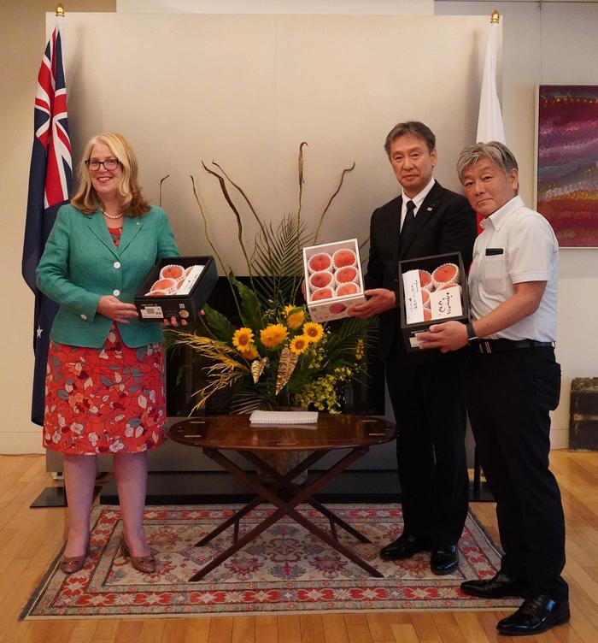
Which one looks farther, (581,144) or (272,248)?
(581,144)

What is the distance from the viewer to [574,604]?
9.12 ft

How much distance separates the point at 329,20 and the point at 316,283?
170cm

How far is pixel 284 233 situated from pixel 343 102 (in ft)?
2.48

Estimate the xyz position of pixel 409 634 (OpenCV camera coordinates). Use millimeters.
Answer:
(370, 1047, 2561)

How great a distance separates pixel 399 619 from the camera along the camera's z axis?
2.67 metres

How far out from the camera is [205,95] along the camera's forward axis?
13.0ft

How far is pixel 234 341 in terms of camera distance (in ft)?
10.9

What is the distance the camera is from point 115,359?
2961 millimetres

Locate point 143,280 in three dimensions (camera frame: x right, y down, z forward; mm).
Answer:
(-615, -163, 3021)

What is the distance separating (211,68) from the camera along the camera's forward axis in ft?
13.0

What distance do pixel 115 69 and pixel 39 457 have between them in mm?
2456

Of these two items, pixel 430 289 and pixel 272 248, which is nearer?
pixel 430 289

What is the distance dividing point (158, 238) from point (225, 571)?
1360mm

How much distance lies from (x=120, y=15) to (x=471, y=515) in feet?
10.1

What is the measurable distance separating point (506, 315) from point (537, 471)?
54 centimetres

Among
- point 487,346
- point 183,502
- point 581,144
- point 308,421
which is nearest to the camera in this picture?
point 487,346

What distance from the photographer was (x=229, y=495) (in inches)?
155

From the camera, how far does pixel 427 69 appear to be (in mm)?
4004

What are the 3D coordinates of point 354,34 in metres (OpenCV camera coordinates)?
(0.29, -1.49, 3.98)

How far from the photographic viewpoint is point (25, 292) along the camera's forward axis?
4855 mm

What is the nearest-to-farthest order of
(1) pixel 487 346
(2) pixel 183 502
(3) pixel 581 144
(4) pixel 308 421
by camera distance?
(1) pixel 487 346
(4) pixel 308 421
(2) pixel 183 502
(3) pixel 581 144

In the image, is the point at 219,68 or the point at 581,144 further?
the point at 581,144
